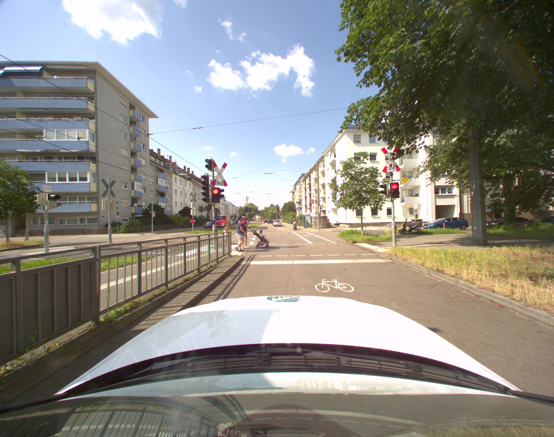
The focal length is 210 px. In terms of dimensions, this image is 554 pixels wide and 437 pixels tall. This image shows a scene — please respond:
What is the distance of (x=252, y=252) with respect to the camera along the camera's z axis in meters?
9.36

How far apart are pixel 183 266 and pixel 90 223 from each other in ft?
111

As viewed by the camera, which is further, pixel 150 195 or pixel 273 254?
pixel 150 195

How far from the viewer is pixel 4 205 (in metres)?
15.2

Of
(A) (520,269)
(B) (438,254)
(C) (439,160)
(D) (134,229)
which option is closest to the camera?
(A) (520,269)

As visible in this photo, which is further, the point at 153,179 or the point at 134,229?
the point at 153,179

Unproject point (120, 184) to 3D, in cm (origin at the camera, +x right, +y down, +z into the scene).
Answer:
(-2533, -509, 3265)

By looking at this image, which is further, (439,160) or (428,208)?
(428,208)

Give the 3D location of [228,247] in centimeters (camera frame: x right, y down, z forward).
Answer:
(-208, 120, 826)

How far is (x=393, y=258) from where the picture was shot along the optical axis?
729 centimetres

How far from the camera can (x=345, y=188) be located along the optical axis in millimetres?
14690

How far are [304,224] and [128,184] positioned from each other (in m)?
29.9

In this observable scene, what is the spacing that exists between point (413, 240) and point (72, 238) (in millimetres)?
34632

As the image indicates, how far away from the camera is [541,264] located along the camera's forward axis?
499 centimetres

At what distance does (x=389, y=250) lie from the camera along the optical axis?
7929mm

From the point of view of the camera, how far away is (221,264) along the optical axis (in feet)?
21.2

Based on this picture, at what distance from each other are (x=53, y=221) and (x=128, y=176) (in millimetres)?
11224

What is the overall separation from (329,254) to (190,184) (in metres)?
65.2

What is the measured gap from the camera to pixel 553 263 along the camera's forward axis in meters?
5.27

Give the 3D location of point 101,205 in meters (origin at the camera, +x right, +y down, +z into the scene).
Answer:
(-11.85, -0.80, 13.73)

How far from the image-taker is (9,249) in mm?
14870

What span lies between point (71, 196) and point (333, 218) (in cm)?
3902

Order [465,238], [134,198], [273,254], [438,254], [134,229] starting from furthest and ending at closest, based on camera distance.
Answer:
[134,198], [134,229], [465,238], [273,254], [438,254]
